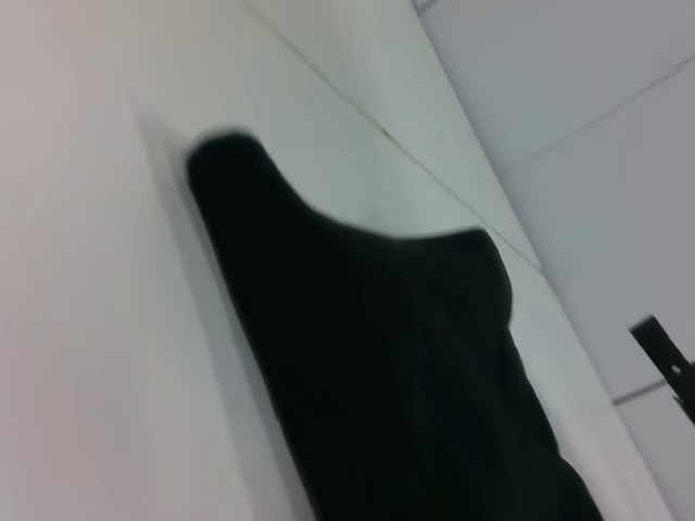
Point (615, 76) sits 39in from the camera.
Along the camera's viewing axis, point (665, 427) is 33in out.
Point (521, 43) appears at a camera distance of 43in.
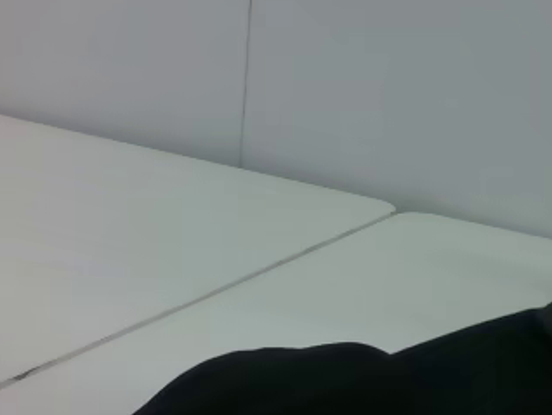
Point (16, 329) sits 23in from the camera.
Along the camera's viewing axis, point (377, 146) is 37in out.
Point (134, 342) appears at a camera distance of 23in.
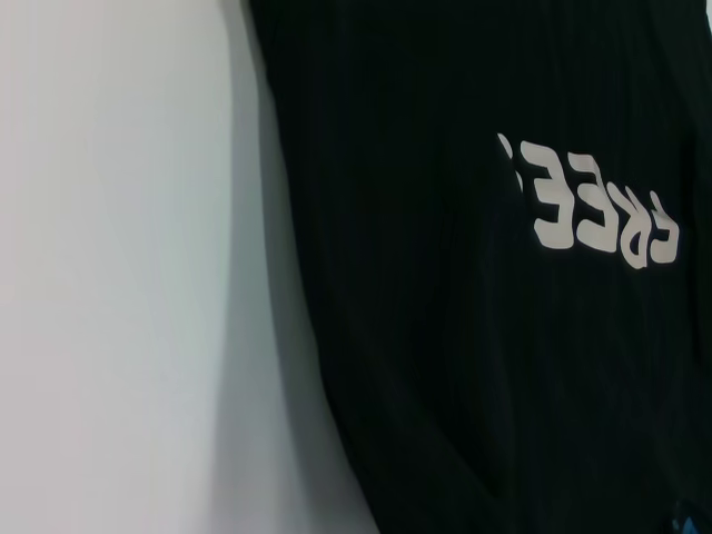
Point (72, 145) sits 7in from the camera.
Along the camera's viewing axis, point (293, 502) is 8in out.
Point (218, 36) appears at a camera distance of 9in.
